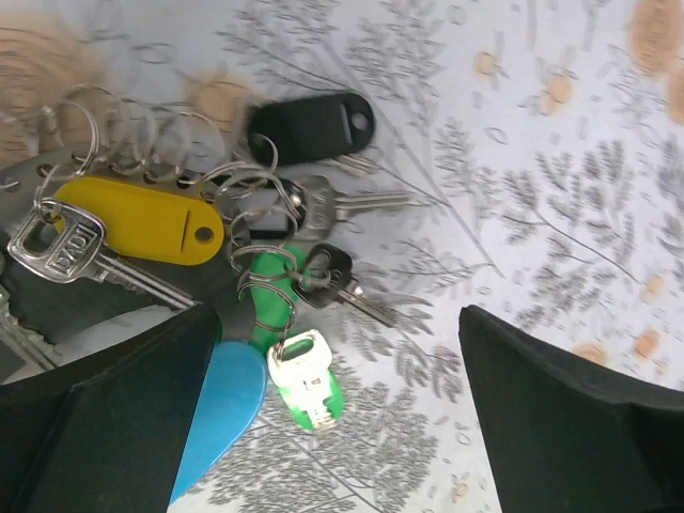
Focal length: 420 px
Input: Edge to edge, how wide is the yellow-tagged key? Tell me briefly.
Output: Width-wise, the yellow-tagged key comes in at 2.1 cm.
